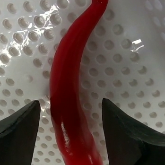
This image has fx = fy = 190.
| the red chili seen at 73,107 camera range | 134 millimeters |
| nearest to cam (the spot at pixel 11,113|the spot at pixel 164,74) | the spot at pixel 164,74 |
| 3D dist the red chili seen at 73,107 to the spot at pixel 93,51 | 43 millimeters |
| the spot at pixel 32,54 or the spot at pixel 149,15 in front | the spot at pixel 149,15 |
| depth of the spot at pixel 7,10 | 128 millimeters |
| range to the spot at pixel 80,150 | 143 millimeters |
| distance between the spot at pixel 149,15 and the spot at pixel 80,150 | 106 millimeters |
